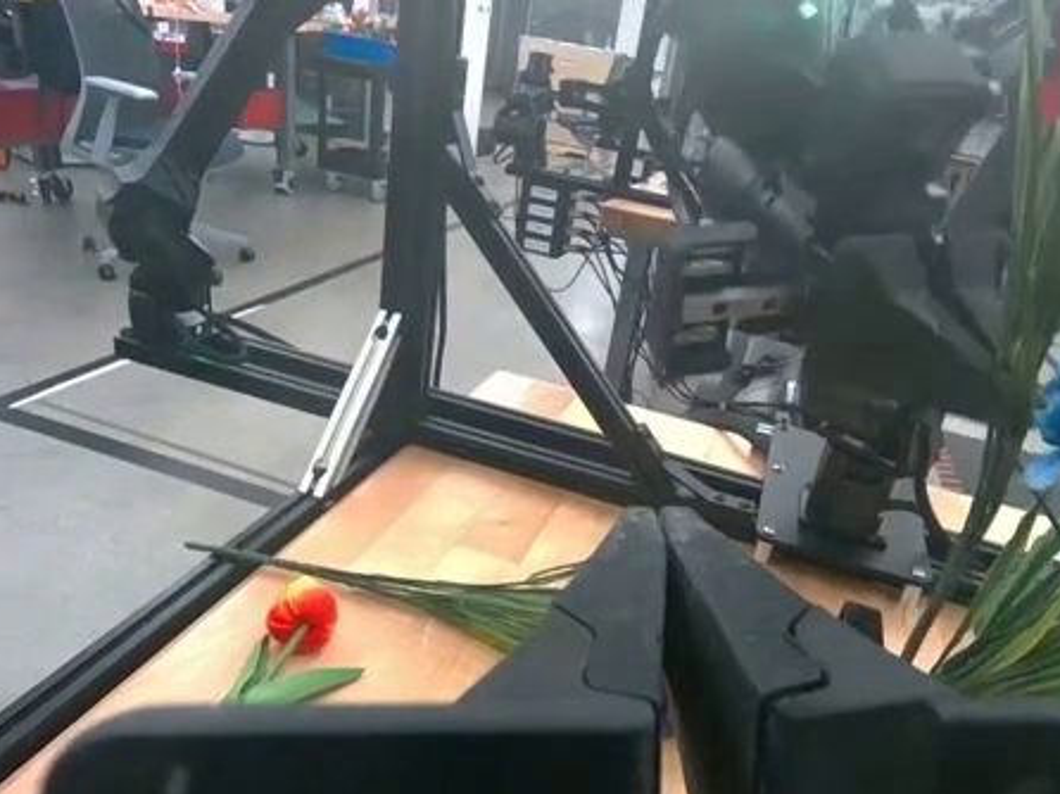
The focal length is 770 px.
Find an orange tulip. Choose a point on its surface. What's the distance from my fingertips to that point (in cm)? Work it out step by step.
Where the fingertips would meet: pixel (661, 553), depth ≈ 10.9 cm
Orange tulip: pixel (307, 605), depth ≈ 40.6 cm
Ahead = object depth - fingertip depth = 40.6 - 10.9 = 29.7 cm
Right of the fingertips ≈ -15.8 cm
Down from the fingertips ≈ 7.8 cm
Straight-line distance = sqrt(ahead^2 + right^2 + down^2) = sqrt(29.7^2 + (-15.8)^2 + 7.8^2) = 34.5 cm
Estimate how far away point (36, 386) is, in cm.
219.6
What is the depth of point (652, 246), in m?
1.76
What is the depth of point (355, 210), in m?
4.37
